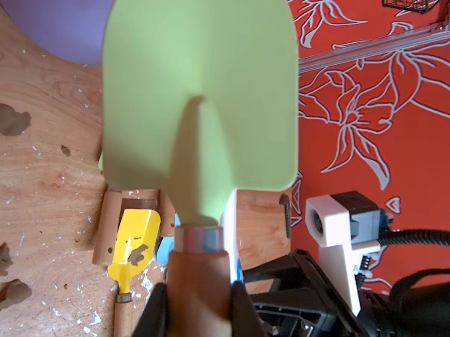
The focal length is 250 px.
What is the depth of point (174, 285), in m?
0.075
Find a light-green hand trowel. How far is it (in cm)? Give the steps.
Position in the image: (199, 52)
Opposite edges: (104, 160), (296, 160)
Size in pixels = 296 - 104 = 192 px
True size: about 6.4 cm
Distance from the camera = focal length * true size / size in pixels = 250 * 6.4 / 192 = 8.3 cm
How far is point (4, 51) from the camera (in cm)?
24.6
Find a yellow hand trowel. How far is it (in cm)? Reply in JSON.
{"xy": [140, 223], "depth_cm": 34.3}
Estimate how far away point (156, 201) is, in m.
0.389
